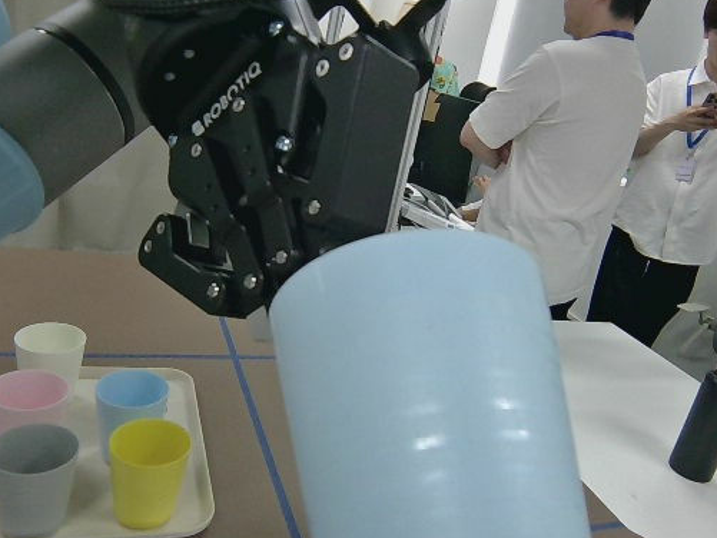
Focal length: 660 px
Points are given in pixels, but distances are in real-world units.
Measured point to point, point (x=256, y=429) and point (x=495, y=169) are 1180 mm apart.
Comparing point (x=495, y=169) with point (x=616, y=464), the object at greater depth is point (x=495, y=169).
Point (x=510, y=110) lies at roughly 1623 mm from the camera.
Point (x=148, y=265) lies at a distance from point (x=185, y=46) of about 85 mm.
